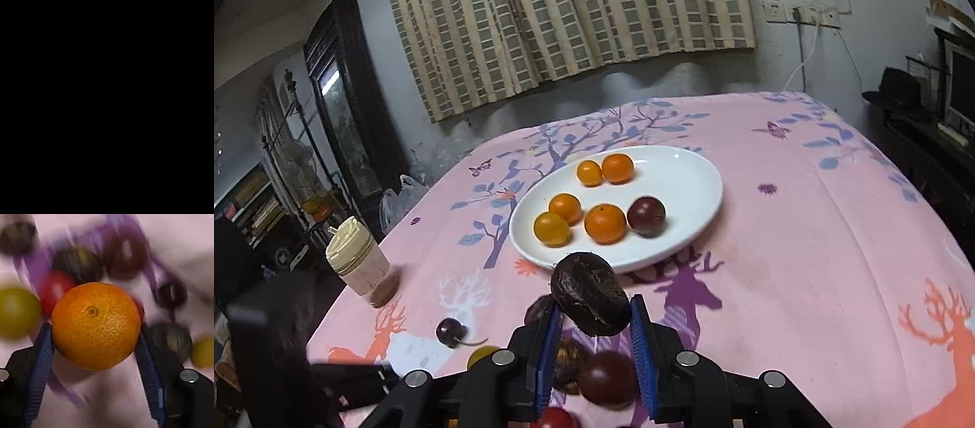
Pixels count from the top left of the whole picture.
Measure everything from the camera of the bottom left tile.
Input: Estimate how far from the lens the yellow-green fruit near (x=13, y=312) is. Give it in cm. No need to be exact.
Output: Around 13 centimeters.
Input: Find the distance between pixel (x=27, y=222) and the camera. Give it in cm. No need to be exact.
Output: Around 17 centimeters.
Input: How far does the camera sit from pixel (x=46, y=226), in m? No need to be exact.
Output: Around 0.20 meters.
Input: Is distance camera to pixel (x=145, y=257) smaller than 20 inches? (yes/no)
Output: Yes.
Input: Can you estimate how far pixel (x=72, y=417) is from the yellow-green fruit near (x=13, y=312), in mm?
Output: Around 73 millimeters.
